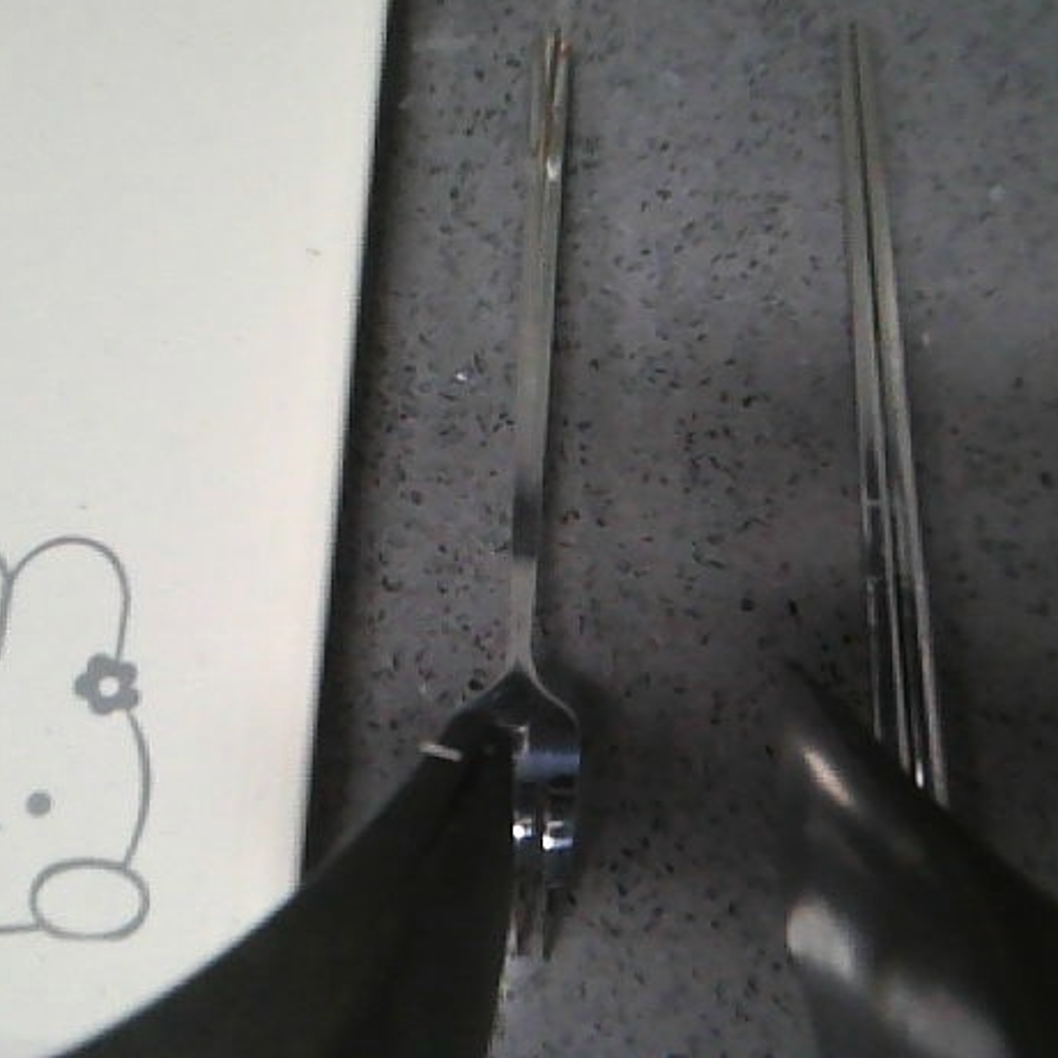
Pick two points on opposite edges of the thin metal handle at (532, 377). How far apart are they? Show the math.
Physical span ≈ 13.7 cm
Edge pixels: (514, 665), (554, 29)
Apparent span = √((554 - 514)² + (665 - 29)²) = 637 px
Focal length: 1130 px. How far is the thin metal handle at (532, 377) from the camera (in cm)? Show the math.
Distance = focal length · physical span / apparent span = 1130 · 13.7 / 637 = 24.3 cm
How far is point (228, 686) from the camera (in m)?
0.214
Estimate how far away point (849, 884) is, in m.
0.088
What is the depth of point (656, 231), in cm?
23.9
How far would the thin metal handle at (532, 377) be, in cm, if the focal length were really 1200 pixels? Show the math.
Distance = focal length · physical span / apparent span = 1200 · 13.7 / 637 = 25.8 cm
